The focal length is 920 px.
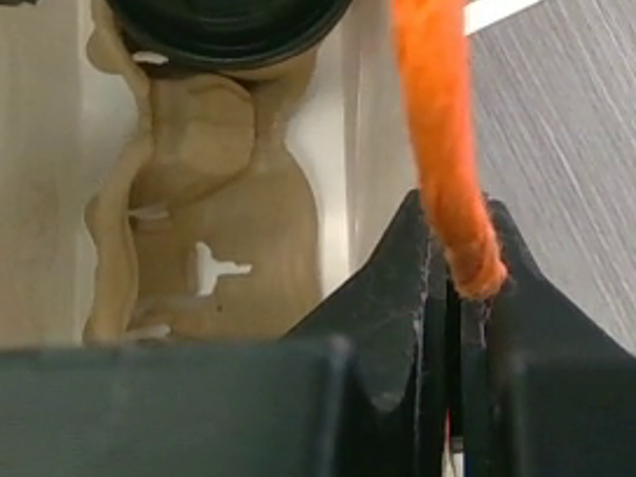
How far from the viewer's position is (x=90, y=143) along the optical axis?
39.5 cm

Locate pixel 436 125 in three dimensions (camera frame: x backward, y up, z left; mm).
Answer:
(-61, 8, -8)

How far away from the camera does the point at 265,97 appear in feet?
1.217

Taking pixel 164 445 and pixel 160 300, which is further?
pixel 160 300

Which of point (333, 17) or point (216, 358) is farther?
point (333, 17)

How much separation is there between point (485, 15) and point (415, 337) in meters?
0.355

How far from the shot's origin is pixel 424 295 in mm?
101

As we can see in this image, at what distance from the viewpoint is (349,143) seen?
0.396 m

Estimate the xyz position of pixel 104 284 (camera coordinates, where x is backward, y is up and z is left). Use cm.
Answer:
(-35.0, -1.5, 7.5)

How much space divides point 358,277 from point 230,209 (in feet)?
0.906

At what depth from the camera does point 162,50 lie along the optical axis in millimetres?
302

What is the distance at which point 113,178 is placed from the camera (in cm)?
34.1

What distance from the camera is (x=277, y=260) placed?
1.266ft

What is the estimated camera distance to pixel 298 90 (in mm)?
380

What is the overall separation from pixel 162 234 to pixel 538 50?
0.189 metres

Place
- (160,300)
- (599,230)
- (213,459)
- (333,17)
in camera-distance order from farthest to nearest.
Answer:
(599,230) → (160,300) → (333,17) → (213,459)

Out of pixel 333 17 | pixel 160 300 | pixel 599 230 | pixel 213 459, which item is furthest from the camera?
pixel 599 230

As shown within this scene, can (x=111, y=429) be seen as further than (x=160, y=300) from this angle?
No

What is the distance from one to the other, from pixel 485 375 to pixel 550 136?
354 millimetres

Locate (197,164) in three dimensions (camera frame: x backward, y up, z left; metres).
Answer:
(-0.353, 0.028, 0.044)

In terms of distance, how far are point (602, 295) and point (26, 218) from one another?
24.2 centimetres

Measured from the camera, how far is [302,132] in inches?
15.80

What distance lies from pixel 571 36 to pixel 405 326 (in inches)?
14.29
